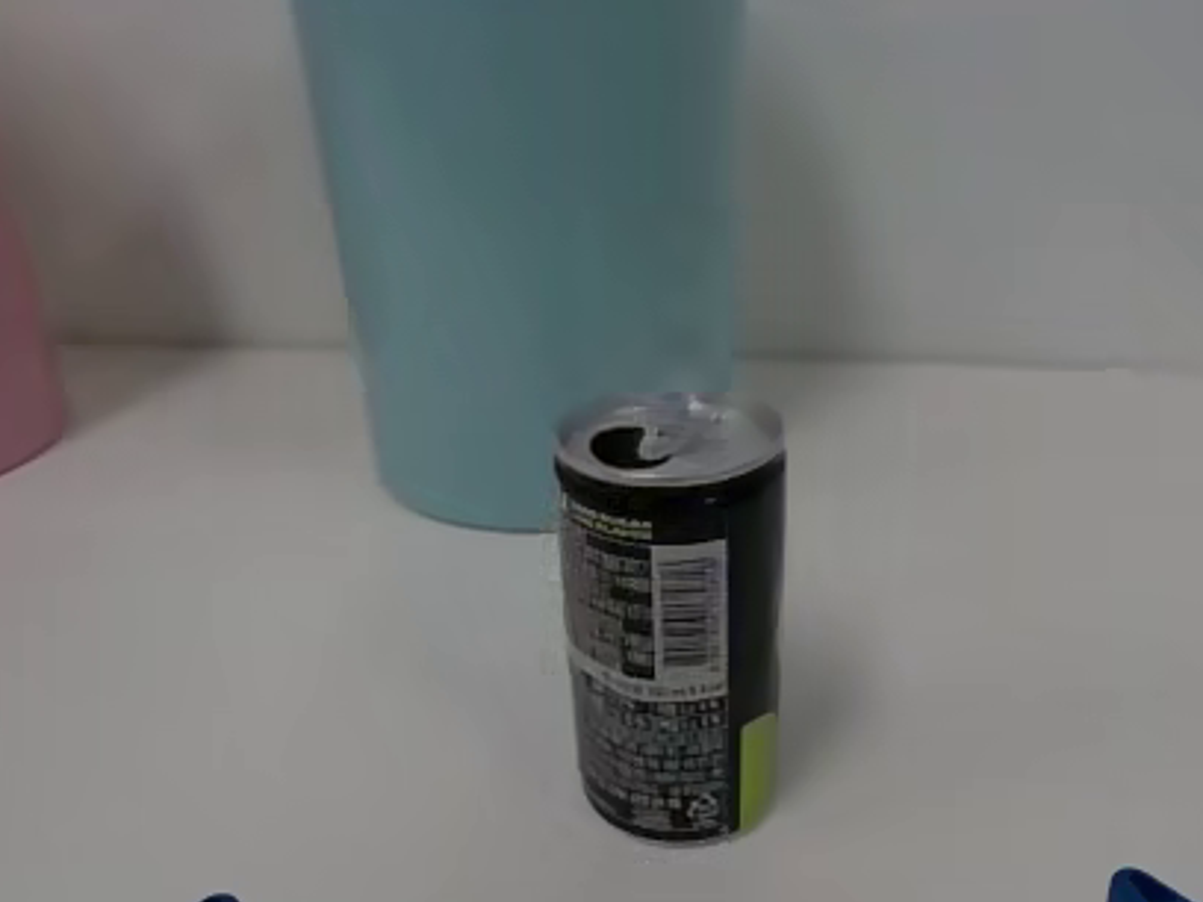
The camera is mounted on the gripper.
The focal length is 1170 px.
I'm curious how long the can is. Measure in centimeters. Number only.
11.0

What width must the gripper clear to close on the can, in centimeters? Number only.
4.9

